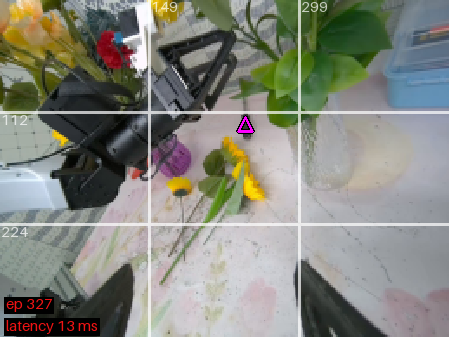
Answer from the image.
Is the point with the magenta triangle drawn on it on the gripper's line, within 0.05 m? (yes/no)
no

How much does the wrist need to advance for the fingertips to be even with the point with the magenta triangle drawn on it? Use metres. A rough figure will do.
approx. 0.44 m

